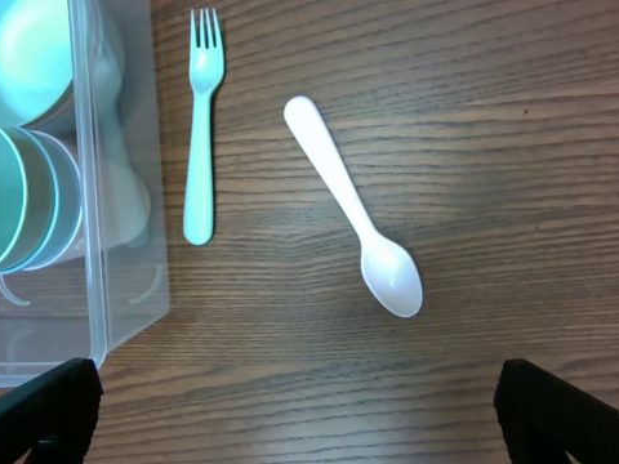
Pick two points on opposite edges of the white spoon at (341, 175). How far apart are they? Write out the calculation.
Physical size ≈ 15.8 cm
Edges: (302, 97), (411, 315)
Size in the image = sqrt((411 - 302)^2 + (315 - 97)^2) = 244 px
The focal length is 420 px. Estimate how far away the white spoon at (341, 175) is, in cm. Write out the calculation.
Distance = focal length * physical size / size in the image = 420 * 15.8 / 244 = 27.2 cm
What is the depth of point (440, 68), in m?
0.265
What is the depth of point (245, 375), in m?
0.299
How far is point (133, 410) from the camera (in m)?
0.319
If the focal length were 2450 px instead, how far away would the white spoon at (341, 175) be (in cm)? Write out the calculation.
Distance = focal length * physical size / size in the image = 2450 * 15.8 / 244 = 158.6 cm
